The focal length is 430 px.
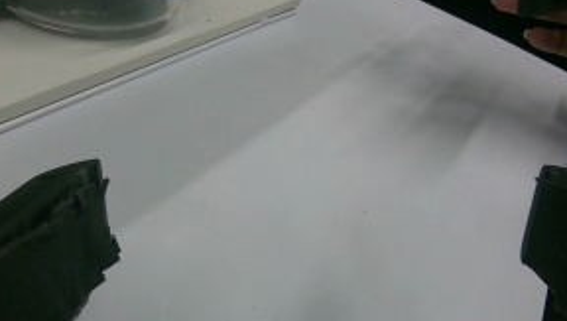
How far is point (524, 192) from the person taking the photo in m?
0.296

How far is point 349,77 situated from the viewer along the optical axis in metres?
0.352

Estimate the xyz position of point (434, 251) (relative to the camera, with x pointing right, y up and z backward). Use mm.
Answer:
(82, -49, -233)

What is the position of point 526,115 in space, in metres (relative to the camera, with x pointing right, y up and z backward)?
(0.217, 0.040, -0.384)

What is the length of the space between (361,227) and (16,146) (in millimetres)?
183

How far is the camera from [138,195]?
210 millimetres

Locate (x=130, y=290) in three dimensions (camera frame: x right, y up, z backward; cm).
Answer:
(-6.3, -5.3, -17.4)

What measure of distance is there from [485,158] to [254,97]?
0.174 meters

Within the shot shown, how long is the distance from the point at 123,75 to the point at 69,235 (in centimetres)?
21.4

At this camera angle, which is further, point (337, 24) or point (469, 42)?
point (469, 42)

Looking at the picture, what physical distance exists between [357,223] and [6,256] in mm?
192

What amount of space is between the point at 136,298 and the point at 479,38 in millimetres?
482

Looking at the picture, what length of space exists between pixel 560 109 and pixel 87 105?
0.414m

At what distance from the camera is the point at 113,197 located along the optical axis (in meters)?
0.205

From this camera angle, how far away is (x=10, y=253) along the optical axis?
0.062 meters

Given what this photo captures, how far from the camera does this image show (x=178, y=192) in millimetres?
218

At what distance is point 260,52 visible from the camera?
13.56 inches

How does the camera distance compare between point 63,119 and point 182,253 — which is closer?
point 182,253

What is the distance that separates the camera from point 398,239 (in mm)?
233

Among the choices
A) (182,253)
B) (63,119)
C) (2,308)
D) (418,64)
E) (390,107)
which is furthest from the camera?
(418,64)

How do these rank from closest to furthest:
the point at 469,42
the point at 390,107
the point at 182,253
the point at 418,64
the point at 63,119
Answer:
1. the point at 182,253
2. the point at 63,119
3. the point at 390,107
4. the point at 418,64
5. the point at 469,42

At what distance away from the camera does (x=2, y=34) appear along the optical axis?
25.1 centimetres

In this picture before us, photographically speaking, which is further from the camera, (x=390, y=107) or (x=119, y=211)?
(x=390, y=107)
